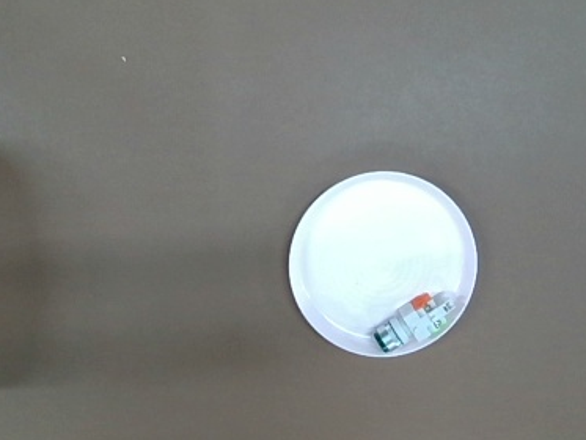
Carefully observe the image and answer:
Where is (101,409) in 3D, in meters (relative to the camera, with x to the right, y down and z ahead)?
(-0.204, 0.202, 0.640)

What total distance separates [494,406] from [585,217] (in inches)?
8.41

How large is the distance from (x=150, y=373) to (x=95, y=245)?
14.4 cm

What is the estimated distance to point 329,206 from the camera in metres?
0.599

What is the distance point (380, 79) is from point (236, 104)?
0.466 feet

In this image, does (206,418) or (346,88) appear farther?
(206,418)

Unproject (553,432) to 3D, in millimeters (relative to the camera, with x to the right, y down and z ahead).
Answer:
(275, 224, 616)

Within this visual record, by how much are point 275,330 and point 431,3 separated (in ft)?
1.159

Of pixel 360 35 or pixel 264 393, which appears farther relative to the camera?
pixel 264 393

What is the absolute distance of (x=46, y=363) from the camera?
63.8cm

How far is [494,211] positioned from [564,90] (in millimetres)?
133

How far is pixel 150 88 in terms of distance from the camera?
1.987 ft

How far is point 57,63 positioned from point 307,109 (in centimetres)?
24.8

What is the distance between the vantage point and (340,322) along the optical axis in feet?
2.011

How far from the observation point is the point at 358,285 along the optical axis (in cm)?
60.8

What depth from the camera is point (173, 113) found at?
0.607 m

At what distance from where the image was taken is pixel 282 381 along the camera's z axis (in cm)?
62.6

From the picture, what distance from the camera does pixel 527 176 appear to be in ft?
1.949

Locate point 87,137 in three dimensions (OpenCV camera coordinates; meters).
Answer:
(-0.204, -0.081, 0.614)

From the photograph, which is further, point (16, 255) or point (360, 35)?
point (16, 255)

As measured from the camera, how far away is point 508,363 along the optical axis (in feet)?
2.007
